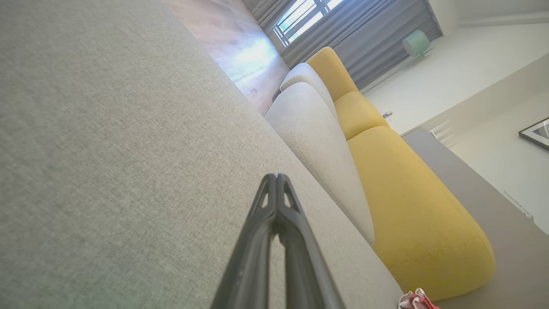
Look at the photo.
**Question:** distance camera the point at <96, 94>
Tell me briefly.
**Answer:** Close to 14.8 cm.

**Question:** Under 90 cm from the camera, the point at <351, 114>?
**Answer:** no

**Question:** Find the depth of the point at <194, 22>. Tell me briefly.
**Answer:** 129.0 cm from the camera.

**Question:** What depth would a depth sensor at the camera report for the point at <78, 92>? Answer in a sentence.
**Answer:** It's roughly 13.8 cm from the lens.

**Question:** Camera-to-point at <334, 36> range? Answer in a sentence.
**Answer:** Its depth is about 313.7 cm.

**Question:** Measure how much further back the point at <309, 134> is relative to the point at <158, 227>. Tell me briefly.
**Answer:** 57.3 cm, approximately.

